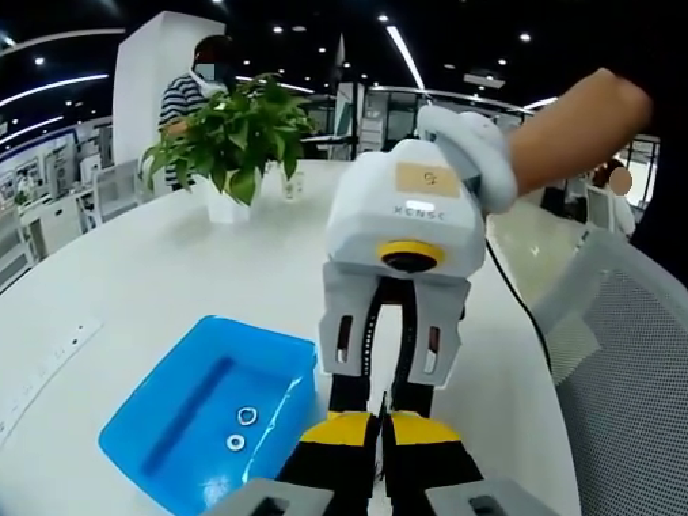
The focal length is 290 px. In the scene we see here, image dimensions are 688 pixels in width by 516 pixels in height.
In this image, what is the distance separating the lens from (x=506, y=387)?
23.0cm

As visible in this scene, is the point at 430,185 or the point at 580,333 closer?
the point at 430,185

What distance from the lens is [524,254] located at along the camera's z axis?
2568 millimetres

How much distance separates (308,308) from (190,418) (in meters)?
0.198

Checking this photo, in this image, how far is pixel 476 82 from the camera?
14.909 ft

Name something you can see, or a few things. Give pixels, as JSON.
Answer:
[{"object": "grey mesh chair", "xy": [671, 406]}]

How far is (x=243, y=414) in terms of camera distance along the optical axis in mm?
208

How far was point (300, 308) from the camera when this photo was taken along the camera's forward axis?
355mm

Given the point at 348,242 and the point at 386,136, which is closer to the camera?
the point at 348,242

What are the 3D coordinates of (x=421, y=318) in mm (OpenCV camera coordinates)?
(43, 33, 153)

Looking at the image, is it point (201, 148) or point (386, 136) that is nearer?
point (201, 148)

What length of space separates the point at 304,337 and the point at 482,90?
6482 millimetres

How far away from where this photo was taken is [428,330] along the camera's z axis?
15.2 cm

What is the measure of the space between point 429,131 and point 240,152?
1.613 ft

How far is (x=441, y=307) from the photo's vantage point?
153mm

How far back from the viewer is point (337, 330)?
0.519ft

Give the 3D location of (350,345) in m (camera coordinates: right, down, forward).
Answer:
(0.003, 0.049, 0.155)

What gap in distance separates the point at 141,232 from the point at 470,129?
790mm
